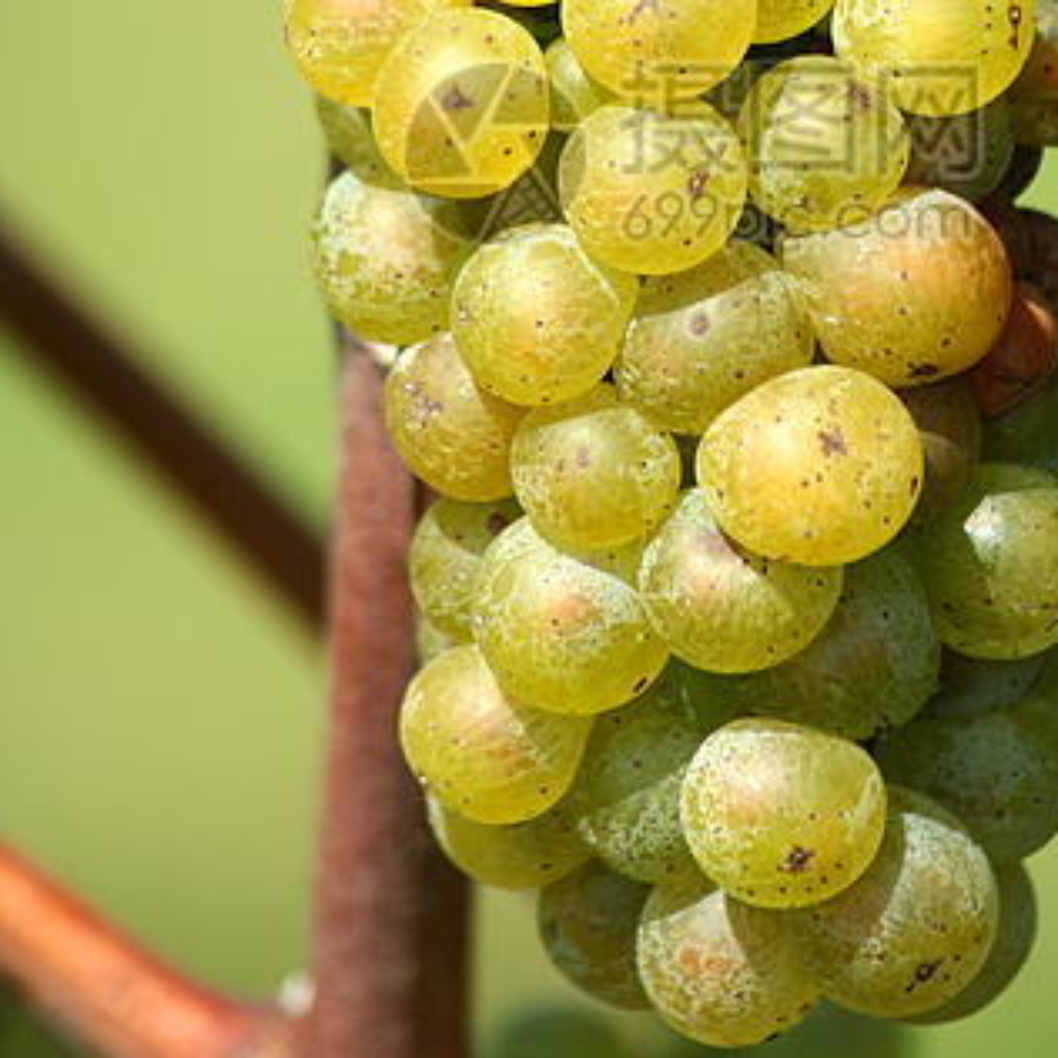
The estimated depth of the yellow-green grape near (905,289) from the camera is 0.264 meters.
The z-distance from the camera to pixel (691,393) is 0.269 meters.
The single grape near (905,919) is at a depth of 0.273 meters.
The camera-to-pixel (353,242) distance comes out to 0.282 meters.
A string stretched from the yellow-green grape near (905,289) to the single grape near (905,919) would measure 0.051 meters.
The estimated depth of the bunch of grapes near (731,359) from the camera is 0.268 meters.
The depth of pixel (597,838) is 0.282 meters.
